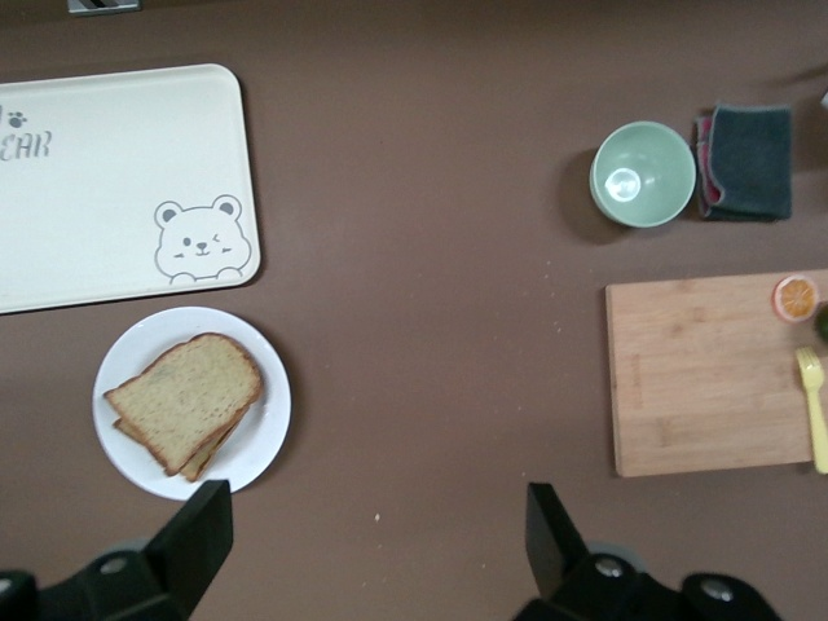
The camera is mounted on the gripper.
Prompt: Would cropping away the right half of the photo leave the cutting board at <708, 397> in it?
Response: no

Prompt: Sorting the image centre and the mint round bowl at <642, 174> by x ascending, which comes first, the centre or the object?
Response: the centre

